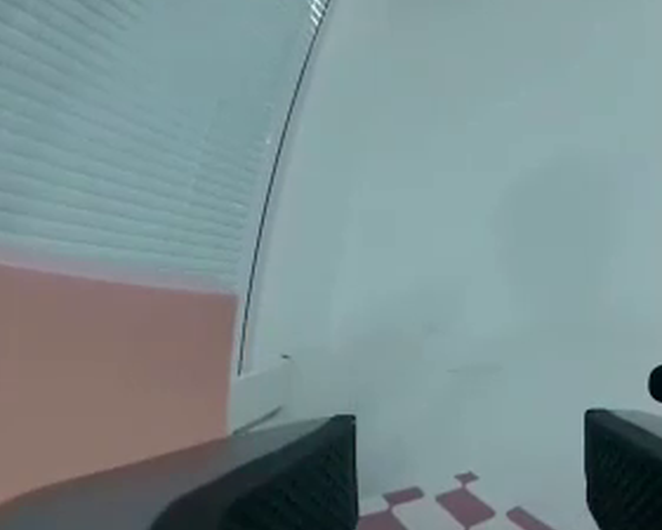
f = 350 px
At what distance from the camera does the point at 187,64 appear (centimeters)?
Estimated at 55.5cm.

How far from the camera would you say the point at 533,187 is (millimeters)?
Around 672mm.

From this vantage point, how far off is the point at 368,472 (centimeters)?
Around 86.1cm.

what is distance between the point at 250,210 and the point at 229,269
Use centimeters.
I'd say 12.1cm.

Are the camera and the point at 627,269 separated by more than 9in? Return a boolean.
True

